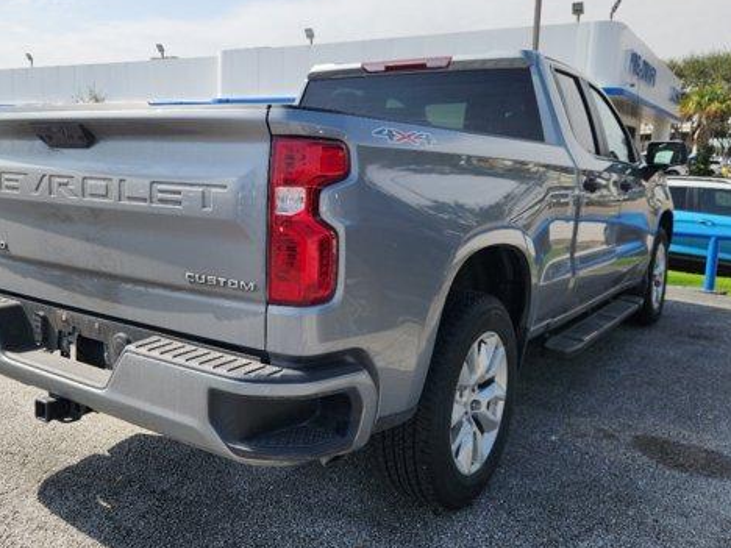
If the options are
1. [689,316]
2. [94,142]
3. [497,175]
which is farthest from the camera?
[689,316]

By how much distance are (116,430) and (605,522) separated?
2376mm

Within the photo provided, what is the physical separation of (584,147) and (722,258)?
7116 millimetres

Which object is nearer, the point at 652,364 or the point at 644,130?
the point at 652,364

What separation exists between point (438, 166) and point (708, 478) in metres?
2.17

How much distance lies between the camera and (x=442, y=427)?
8.80 ft

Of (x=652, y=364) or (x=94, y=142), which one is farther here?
(x=652, y=364)

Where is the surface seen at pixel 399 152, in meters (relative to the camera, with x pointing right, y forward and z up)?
(0.11, 2.33, 0.40)

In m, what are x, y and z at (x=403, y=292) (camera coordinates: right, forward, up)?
(0.13, 2.36, -0.06)

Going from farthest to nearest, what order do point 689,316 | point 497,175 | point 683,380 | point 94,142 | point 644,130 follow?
point 644,130 > point 689,316 > point 683,380 > point 497,175 > point 94,142

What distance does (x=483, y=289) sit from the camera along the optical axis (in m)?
3.42

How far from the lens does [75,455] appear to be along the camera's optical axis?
3.34m

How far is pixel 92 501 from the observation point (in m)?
2.92

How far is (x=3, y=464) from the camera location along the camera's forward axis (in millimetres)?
3203

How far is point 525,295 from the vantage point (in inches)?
136

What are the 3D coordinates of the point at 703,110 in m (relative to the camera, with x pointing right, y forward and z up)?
(20.03, 42.95, 9.77)

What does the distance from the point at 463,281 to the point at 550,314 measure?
93 cm

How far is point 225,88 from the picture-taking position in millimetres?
27174

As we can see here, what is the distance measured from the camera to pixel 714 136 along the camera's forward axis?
5836 centimetres

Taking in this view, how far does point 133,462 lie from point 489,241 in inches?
76.0

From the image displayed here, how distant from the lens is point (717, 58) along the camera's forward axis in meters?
47.7

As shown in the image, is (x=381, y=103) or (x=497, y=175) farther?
(x=381, y=103)

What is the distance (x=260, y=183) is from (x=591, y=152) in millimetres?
2886
